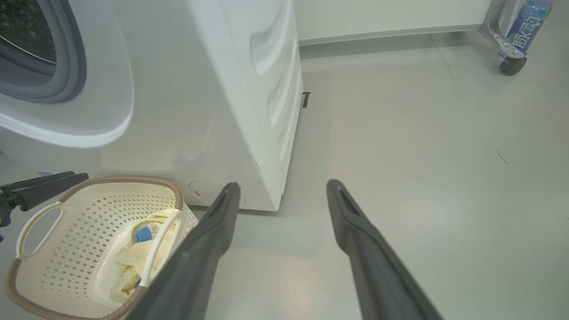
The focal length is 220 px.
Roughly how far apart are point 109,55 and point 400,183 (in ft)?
1.662

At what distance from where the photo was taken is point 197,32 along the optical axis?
6.97 inches

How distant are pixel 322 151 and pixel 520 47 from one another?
0.661 meters

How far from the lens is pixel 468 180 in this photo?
1.384 ft

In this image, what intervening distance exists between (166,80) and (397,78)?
655mm

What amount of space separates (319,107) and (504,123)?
1.444ft

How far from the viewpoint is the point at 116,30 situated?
0.190 meters

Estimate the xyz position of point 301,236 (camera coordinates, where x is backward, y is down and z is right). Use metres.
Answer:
(-0.413, 0.150, 0.031)

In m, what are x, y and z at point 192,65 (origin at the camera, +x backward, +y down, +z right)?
(-0.201, -0.086, -0.086)

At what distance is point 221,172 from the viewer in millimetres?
344

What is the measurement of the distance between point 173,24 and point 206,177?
9.59 inches

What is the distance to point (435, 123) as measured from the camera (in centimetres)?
52.3

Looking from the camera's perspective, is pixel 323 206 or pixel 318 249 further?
pixel 323 206

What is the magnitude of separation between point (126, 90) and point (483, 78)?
32.65 inches

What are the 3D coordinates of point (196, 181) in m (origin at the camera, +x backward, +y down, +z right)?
(-0.382, 0.041, -0.156)

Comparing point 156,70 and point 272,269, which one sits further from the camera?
point 272,269

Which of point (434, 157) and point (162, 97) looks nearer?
point (162, 97)

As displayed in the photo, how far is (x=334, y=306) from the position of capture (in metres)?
0.336

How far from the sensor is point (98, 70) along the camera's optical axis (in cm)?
24.8

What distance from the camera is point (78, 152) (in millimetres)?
370

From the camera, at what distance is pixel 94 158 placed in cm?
37.9

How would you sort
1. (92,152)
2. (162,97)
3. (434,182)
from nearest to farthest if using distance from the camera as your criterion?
(162,97) → (92,152) → (434,182)

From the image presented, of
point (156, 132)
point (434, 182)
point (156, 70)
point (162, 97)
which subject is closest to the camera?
point (156, 70)
